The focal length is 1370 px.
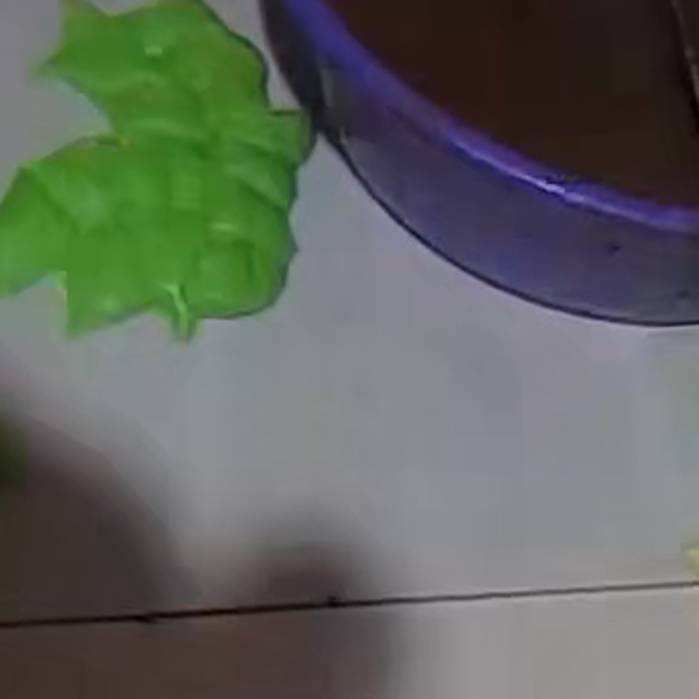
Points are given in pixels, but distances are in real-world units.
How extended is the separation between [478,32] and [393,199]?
0.507 ft

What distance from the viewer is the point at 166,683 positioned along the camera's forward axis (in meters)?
0.584

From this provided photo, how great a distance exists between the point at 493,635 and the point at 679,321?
0.207 metres

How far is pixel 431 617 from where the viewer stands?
2.044 ft

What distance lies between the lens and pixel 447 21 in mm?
828

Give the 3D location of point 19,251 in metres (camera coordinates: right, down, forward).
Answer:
(-0.170, -0.051, 0.693)

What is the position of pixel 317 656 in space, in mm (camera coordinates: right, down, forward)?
(-15, 134, 605)

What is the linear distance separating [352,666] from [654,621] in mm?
139

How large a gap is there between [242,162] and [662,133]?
11.15 inches

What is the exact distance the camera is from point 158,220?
69.5 cm

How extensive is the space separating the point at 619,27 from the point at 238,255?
0.961ft

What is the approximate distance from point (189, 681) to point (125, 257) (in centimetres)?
22.1

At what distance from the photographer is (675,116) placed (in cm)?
84.8

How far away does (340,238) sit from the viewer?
74.2cm

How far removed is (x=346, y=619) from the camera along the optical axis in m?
0.617

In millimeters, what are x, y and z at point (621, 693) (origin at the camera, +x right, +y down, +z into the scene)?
(116, 148, 609)

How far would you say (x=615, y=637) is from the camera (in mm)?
626

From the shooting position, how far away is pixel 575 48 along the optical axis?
841 millimetres
